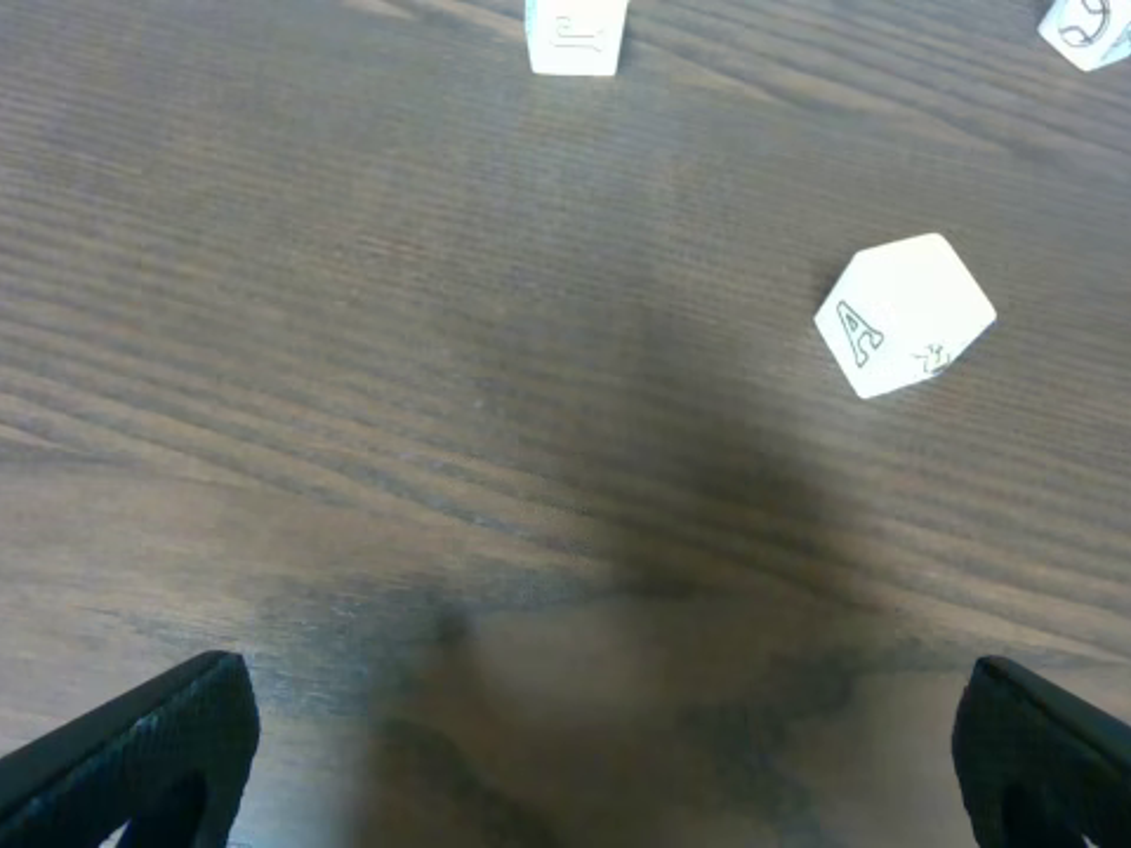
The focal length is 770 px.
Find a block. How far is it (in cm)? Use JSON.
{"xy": [905, 314], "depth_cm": 19.5}
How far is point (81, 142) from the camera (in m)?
0.22
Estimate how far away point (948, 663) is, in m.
0.18
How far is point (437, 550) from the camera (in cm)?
18.1
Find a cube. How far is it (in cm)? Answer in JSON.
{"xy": [571, 48], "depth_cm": 25.5}
